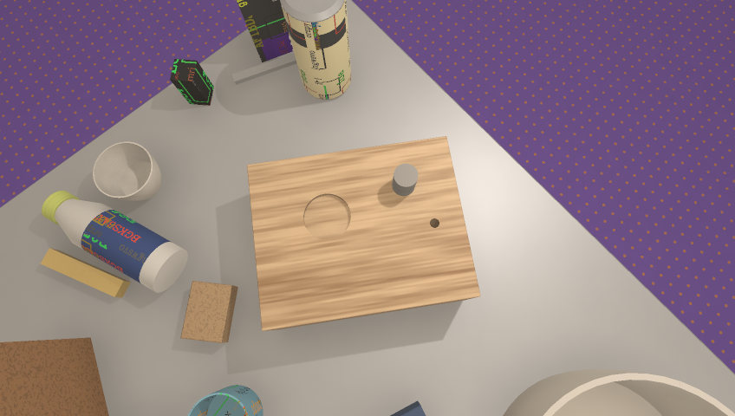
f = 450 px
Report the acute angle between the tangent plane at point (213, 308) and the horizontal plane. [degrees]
0
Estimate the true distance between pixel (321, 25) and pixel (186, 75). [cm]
15.5
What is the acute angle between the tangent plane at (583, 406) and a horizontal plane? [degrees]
0
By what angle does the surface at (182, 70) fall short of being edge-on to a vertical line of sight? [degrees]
90
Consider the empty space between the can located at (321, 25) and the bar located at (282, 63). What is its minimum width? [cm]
0.5
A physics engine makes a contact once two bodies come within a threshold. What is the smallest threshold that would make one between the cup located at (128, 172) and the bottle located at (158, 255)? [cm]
1.0
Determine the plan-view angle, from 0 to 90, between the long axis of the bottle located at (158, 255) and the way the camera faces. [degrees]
61
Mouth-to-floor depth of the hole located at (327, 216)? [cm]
0.4
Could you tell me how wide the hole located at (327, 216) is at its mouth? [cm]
4.0
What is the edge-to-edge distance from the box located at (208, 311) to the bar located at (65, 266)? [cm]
6.6
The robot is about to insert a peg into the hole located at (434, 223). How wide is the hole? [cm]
0.8
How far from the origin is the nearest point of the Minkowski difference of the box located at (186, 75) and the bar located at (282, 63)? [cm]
2.3
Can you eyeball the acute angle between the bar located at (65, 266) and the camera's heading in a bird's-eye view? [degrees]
67
